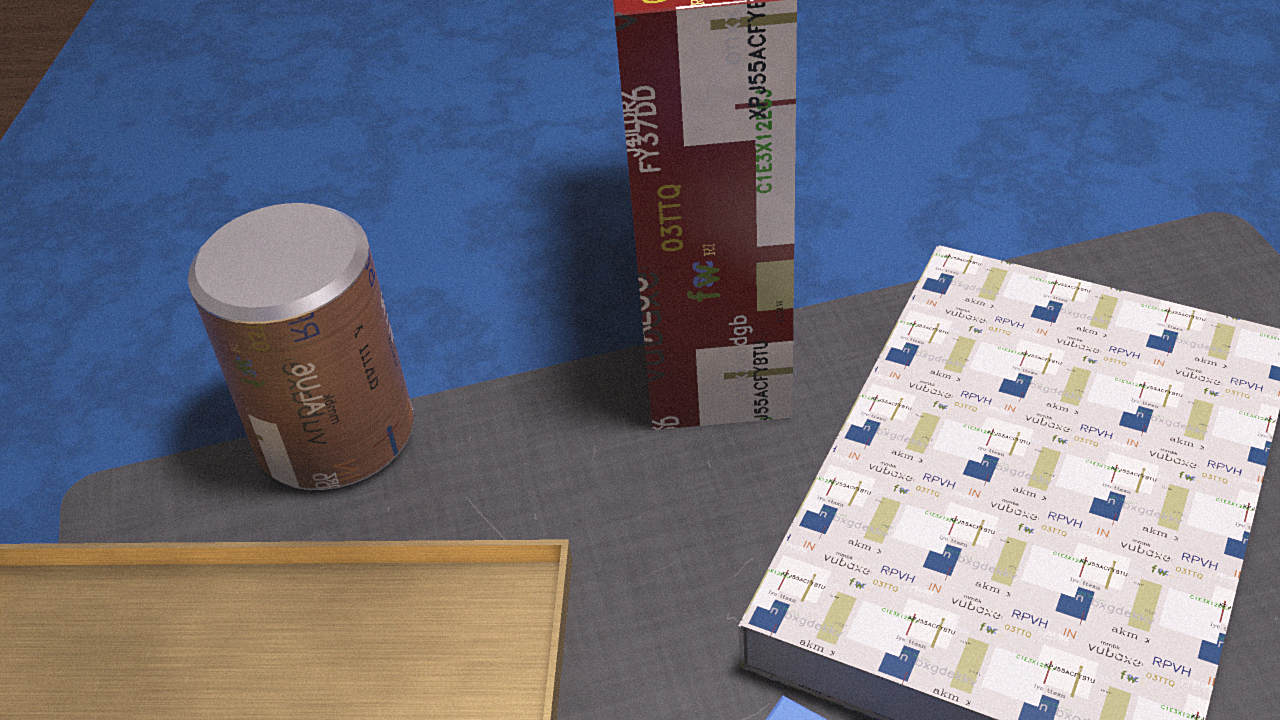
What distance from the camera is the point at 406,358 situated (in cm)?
68.1

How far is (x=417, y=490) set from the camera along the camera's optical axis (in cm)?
61.8

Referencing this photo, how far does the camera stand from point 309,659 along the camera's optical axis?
554mm

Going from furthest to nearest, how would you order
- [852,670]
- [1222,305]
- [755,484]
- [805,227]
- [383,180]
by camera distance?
1. [383,180]
2. [805,227]
3. [1222,305]
4. [755,484]
5. [852,670]

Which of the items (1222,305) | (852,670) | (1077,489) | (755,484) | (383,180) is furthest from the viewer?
(383,180)

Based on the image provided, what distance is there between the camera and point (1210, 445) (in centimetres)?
56.7

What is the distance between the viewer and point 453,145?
2.645 ft

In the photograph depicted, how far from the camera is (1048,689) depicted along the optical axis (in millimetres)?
492

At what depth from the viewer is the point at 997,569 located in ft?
1.739

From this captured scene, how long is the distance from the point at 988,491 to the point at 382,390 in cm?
25.8

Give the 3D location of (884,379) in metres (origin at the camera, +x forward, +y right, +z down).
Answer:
(0.606, 0.107, 0.009)

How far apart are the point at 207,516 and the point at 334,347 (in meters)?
0.112

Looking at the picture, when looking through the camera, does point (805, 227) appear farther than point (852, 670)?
Yes

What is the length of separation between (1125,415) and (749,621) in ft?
0.618

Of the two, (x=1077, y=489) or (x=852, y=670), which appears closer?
(x=852, y=670)

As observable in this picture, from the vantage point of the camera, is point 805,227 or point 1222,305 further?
point 805,227

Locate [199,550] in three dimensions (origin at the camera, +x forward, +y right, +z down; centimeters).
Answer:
(58.5, -18.6, 8.0)

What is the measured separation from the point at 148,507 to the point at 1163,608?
42.8cm

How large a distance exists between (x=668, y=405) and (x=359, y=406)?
0.445 ft

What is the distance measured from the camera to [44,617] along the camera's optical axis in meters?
0.578

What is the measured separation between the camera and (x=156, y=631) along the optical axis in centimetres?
56.9

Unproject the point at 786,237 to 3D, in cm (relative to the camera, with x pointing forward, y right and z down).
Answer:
(55.8, 5.9, -4.9)

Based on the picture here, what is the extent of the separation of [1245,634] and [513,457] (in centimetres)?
31.1
